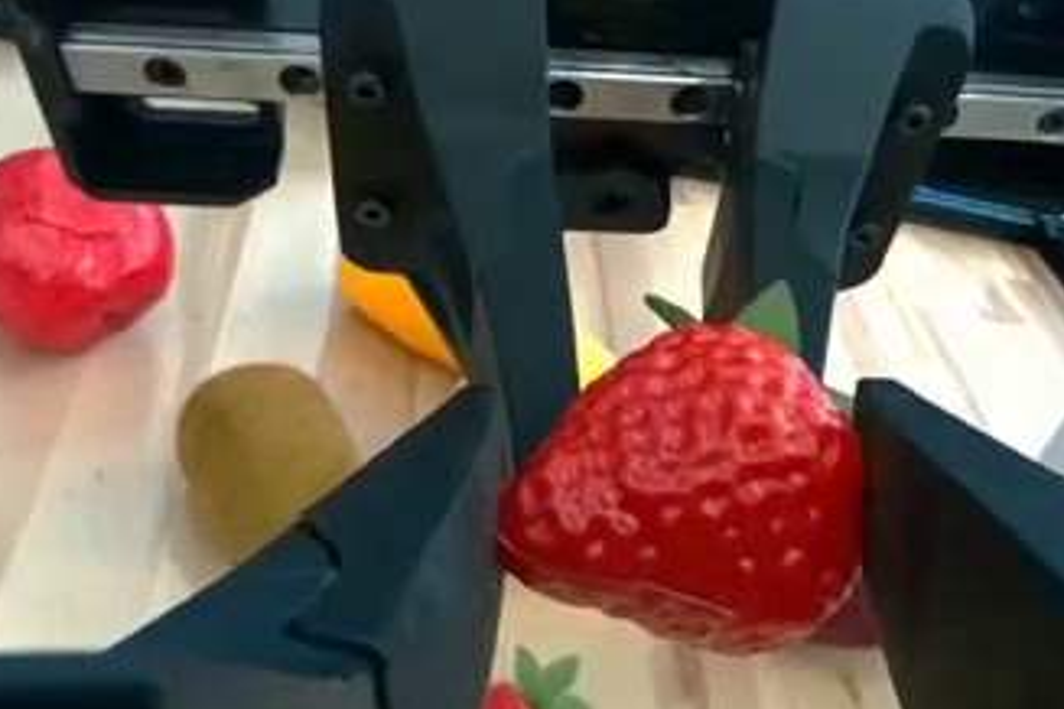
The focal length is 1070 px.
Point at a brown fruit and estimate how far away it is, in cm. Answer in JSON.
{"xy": [265, 450], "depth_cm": 35.7}
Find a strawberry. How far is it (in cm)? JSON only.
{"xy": [678, 521], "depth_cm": 9.2}
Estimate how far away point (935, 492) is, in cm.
8.2
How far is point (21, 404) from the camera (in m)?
0.40
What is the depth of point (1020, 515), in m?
0.07
